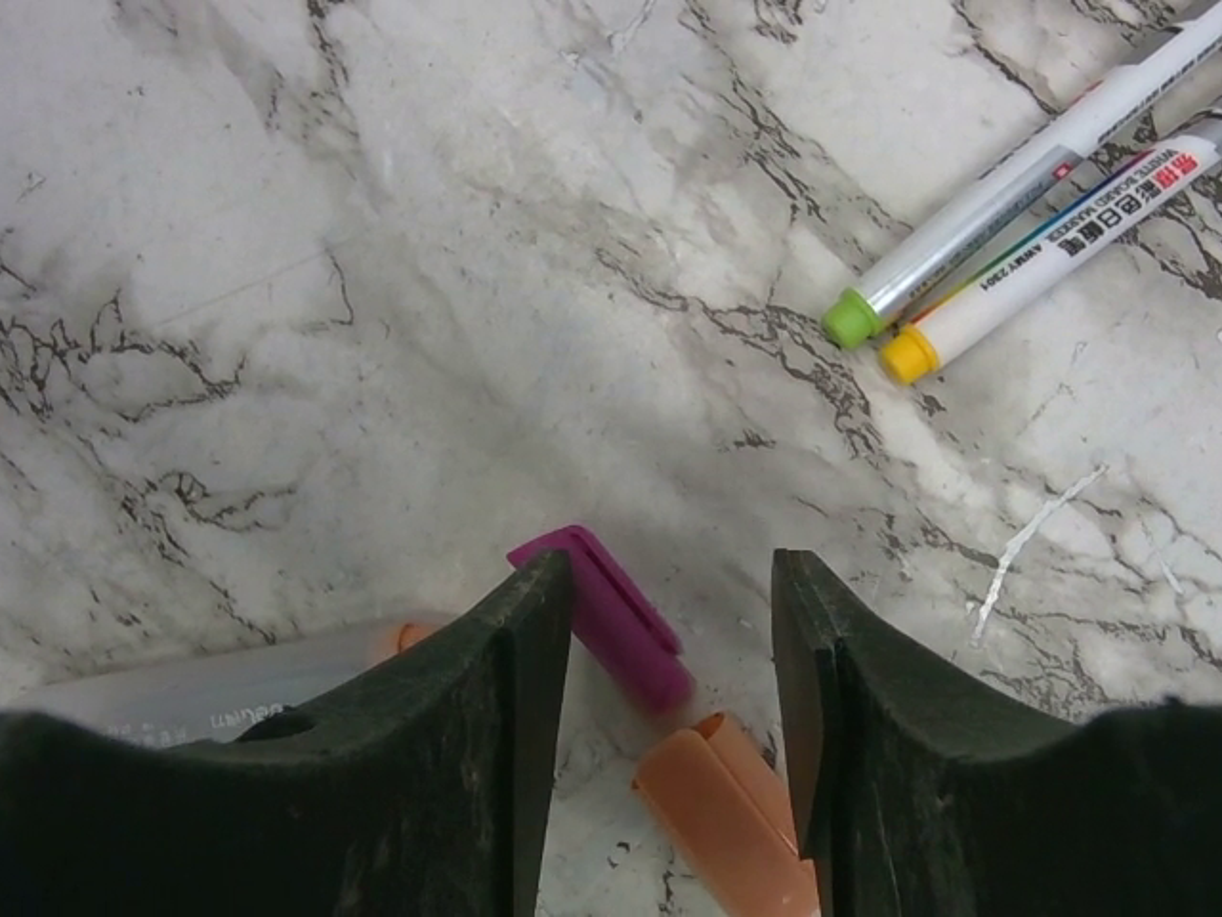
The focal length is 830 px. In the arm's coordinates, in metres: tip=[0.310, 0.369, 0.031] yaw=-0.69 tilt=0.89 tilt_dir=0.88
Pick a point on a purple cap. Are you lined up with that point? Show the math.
Purple cap: pixel (619, 625)
Going straight down, the gripper lands at: (677, 557)
Offset right in the image ≈ -0.011 m
Offset up in the image ≈ -0.013 m
Image right, in the arm's axes = (cos(yaw), sin(yaw)) = (cos(-0.69), sin(-0.69)) = (0.771, -0.637)
Image up, in the arm's axes = (-sin(yaw), cos(yaw)) = (0.637, 0.771)
Move = offset right × image right + offset up × image up = -0.011 × (0.771, -0.637) + (-0.013) × (0.637, 0.771) = (-0.017, -0.003) m
Goal = tip + move = (0.310, 0.369) + (-0.017, -0.003) = (0.293, 0.366) m
Distance to move = √((-0.017)² + (-0.003)²) = 0.017 m
Lined up (within 0.02 m)? 0.017 < 0.02, so yes
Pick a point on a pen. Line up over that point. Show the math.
Pen: pixel (1159, 182)
Going straight down, the gripper lands at: (677, 557)
Offset right in the image ≈ 0.090 m
Offset up in the image ≈ 0.069 m
Image right, in the arm's axes = (cos(yaw), sin(yaw)) = (cos(-0.69), sin(-0.69)) = (0.771, -0.637)
Image up, in the arm's axes = (-sin(yaw), cos(yaw)) = (0.637, 0.771)
Move = offset right × image right + offset up × image up = 0.090 × (0.771, -0.637) + 0.069 × (0.637, 0.771) = (0.113, -0.004) m
Goal = tip + move = (0.310, 0.369) + (0.113, -0.004) = (0.423, 0.365) m
Distance to move = √(0.113² + (-0.004)²) = 0.113 m
Already lined up (within 0.02 m)? 0.113 ≥ 0.02, so no
